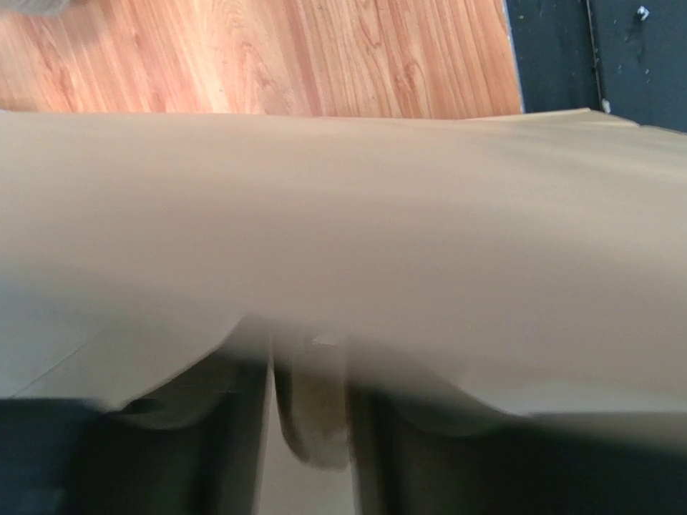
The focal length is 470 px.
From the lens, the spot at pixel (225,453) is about 0.063 m away.
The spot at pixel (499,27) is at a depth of 0.263 m.
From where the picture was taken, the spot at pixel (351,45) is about 0.297 m away.
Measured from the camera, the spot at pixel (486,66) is 0.273 m away.
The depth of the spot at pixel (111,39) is 0.366 m.
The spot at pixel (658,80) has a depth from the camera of 0.244 m.
